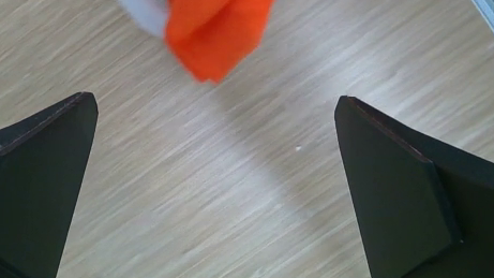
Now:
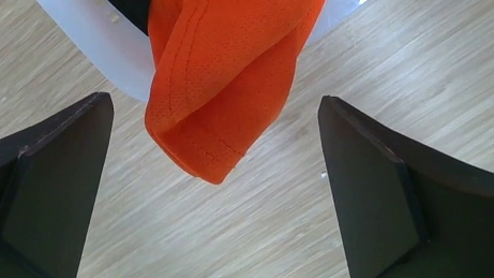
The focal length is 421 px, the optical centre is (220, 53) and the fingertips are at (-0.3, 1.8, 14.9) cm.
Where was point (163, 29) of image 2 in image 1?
out of view
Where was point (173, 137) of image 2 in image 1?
[184, 46]
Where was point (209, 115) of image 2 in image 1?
[209, 31]
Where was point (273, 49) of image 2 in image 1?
out of view
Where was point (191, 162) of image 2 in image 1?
[197, 63]
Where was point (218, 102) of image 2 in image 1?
[216, 21]
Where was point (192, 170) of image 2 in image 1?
[198, 70]
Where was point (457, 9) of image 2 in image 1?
[399, 9]
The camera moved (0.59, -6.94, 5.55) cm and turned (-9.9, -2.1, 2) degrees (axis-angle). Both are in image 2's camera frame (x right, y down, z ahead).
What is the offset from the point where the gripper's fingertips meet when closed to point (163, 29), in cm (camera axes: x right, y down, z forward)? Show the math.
Same point in image 1: out of view, so can't triangulate
Estimated depth ~ 18.3 cm
Right of the camera = (x - centre x) * depth / focal length = (163 - 220) * 18.3 / 421 = -2.5 cm
Down from the camera = (y - centre y) * depth / focal length = (29 - 53) * 18.3 / 421 = -1.0 cm
Offset = (right, down, depth) - fingertips = (-2.5, -1.0, 18.3) - (-0.3, 1.8, 14.9) = (-2.2, -2.8, 3.4) cm
Would the fingertips close on that exact spot? no
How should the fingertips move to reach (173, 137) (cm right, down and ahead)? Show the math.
Same point in image 1: (184, 46)
Lens distortion: small
Without the rotation = (184, 46) rotated by (9.9, 2.1, -2) degrees = (198, -27)
Shift in y = -27 - 137 = -164 px
Pixels from centre = -27 - 53 = -80 px
Depth = (focal length * move down - pixels from centre * move ahead) / shift = (421 * (-6.94) - (-80) * 5.55) / (-164) = (-2921.74 - (-444)) / (-164) = -2477.74 / (-164) = 15.1 cm
Right of the camera = (x - centre x) * depth / focal length = (173 - 220) * 15.1 / 421 = -1.7 cm
Down from the camera = (y - centre y) * depth / focal length = (137 - 53) * 15.1 / 421 = 3.0 cm
Offset = (right, down, depth) - fingertips = (-1.7, 3.0, 15.1) - (-0.3, 1.8, 14.9) = (-1.4, 1.2, 0.2) cm
Would the fingertips close on that exact spot? yes
